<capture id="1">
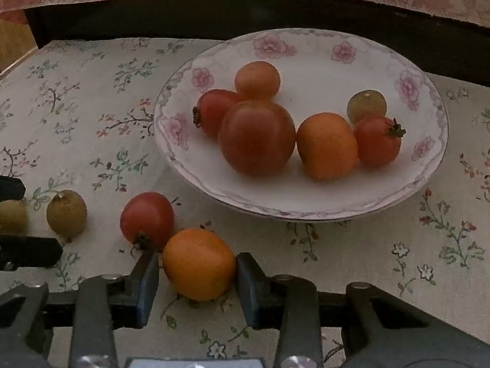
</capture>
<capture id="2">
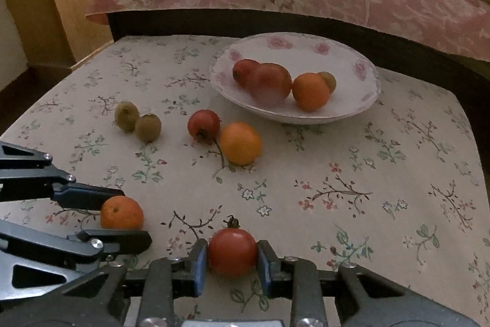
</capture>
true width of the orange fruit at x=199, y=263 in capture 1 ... 0.03 m
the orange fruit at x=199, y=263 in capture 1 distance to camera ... 0.13 m
